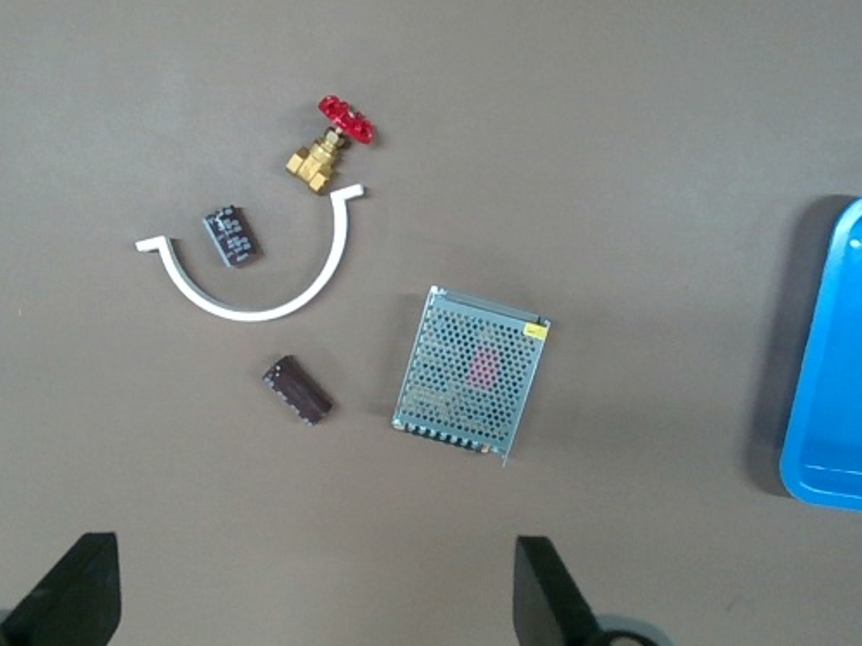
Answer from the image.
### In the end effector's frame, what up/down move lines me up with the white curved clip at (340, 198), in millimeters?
up: 127 millimeters

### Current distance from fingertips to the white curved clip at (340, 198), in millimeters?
427 millimeters

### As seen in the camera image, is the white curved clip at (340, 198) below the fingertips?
no

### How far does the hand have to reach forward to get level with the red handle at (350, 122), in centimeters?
39 centimeters

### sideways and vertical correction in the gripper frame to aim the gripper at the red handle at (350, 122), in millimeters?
right: 3 millimeters, up: 185 millimeters

